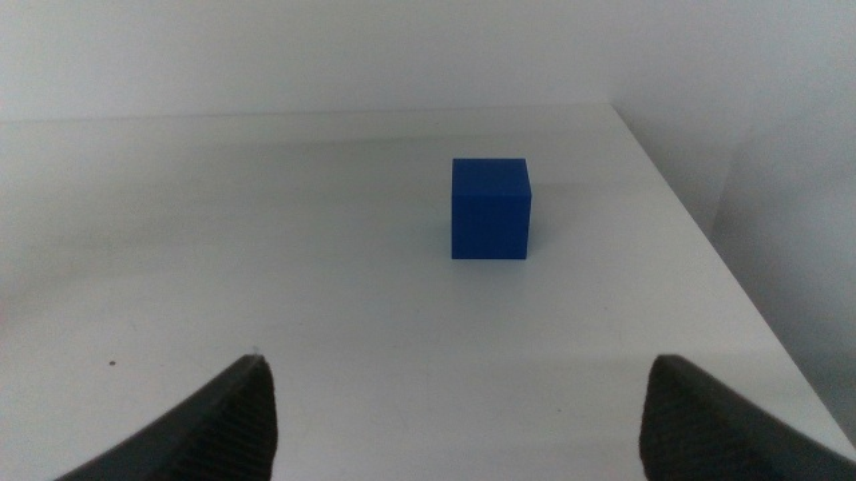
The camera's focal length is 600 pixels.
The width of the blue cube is 0.05 m.
